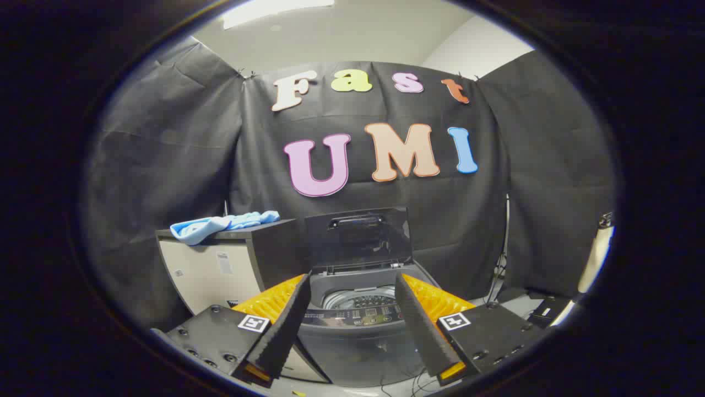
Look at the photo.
What's the camera depth reading for the light blue garment @ 220,225? No need to be exact. -> Depth: 0.31 m.
Hey, which is nearer the camera, point 484,165 or the cabinet @ 220,270? -> The cabinet @ 220,270 is in front.
How far into the scene is point 453,170, counting from the camera? No need to be exact. -> The depth is 0.83 m.
